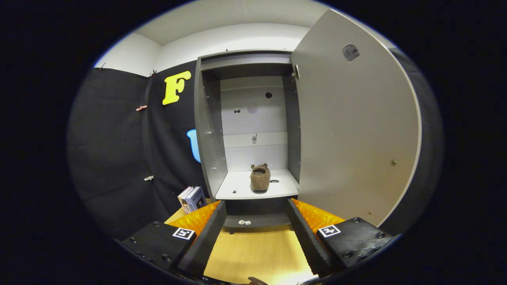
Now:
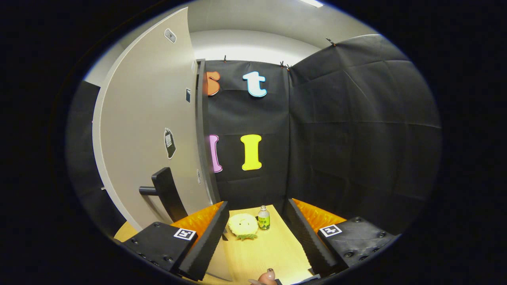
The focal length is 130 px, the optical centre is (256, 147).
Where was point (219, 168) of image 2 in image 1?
hidden
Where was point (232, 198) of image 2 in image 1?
hidden
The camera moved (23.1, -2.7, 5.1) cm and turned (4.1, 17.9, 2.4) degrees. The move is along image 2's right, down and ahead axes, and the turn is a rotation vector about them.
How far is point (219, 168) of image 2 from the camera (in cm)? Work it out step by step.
Same point in image 1: hidden, so can't triangulate
Depth ≈ 92.7 cm
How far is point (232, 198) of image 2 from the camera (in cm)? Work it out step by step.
Same point in image 1: hidden, so can't triangulate
Depth ≈ 97.9 cm
